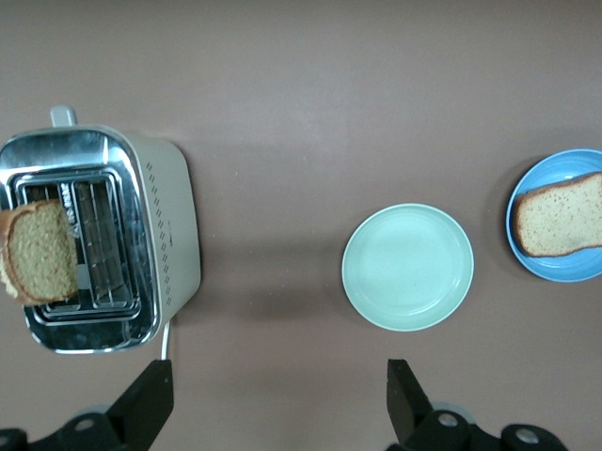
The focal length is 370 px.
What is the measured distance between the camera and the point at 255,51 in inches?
20.73

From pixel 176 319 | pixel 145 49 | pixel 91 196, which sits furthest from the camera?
pixel 176 319

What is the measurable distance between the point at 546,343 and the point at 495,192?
0.880 ft

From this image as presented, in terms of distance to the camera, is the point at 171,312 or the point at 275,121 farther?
the point at 275,121

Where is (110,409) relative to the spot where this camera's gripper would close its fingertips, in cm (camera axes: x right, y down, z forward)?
(-5.1, -0.6, -5.1)

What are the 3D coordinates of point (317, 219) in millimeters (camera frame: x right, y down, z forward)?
(21, -16, 564)

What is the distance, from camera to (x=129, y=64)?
20.89 inches

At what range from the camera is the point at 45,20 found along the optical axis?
523 millimetres

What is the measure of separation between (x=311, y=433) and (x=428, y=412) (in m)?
0.587

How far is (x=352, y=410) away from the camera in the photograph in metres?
0.613

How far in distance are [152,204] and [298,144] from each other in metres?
0.237

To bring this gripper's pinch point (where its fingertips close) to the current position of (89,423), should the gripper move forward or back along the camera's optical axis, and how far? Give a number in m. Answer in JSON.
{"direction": "back", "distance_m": 0.061}

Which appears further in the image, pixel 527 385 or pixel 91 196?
pixel 527 385

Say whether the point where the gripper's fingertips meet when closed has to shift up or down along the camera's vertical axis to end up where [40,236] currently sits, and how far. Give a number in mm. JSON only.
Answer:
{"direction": "up", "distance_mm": 55}

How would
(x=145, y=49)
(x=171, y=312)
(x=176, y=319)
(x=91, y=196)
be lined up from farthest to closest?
(x=176, y=319) > (x=145, y=49) > (x=171, y=312) > (x=91, y=196)

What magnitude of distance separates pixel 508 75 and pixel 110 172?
548mm

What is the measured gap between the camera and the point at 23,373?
0.609 metres

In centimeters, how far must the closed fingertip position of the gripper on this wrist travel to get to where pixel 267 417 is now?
52.4

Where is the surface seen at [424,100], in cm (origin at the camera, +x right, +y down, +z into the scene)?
(17.8, -19.1, 53.5)

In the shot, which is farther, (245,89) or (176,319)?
(176,319)

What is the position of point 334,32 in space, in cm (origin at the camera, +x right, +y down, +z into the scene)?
(4.4, -28.4, 52.2)

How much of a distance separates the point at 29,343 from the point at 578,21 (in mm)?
980

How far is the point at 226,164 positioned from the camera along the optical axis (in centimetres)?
55.2

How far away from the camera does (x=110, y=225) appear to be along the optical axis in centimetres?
41.2

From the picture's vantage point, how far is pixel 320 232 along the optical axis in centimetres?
56.7

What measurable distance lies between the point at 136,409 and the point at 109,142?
32.4cm

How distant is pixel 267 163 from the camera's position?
552 millimetres
